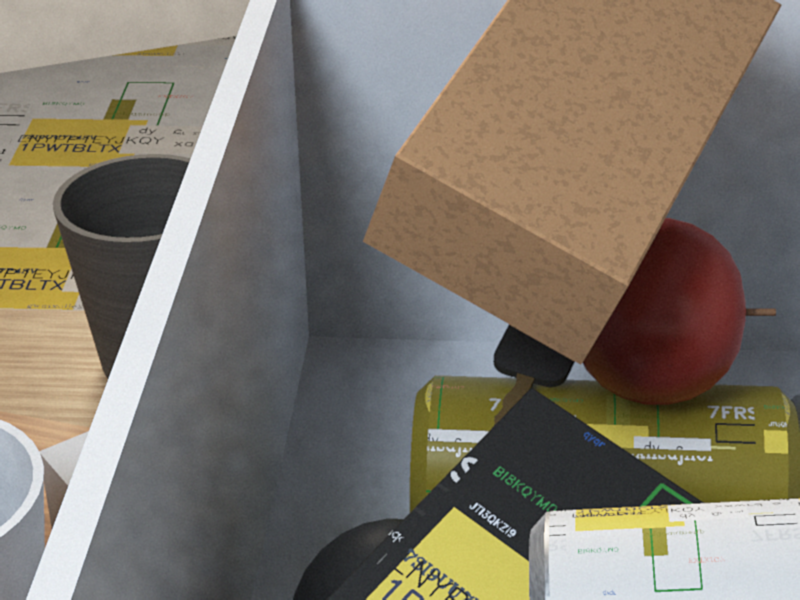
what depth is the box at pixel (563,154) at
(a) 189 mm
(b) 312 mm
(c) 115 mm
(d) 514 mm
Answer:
d
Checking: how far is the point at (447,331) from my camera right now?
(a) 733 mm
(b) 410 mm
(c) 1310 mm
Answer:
a
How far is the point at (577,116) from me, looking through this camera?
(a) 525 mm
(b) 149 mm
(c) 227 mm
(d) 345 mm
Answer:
a
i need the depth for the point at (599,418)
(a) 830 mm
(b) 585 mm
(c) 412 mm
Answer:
b
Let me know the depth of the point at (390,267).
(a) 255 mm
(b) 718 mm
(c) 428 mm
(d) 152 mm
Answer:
b
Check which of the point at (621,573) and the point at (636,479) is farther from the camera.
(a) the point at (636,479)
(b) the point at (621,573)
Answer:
a
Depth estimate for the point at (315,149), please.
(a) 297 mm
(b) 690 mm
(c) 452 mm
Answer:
b
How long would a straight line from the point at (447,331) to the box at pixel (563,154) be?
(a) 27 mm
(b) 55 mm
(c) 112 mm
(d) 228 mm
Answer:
d
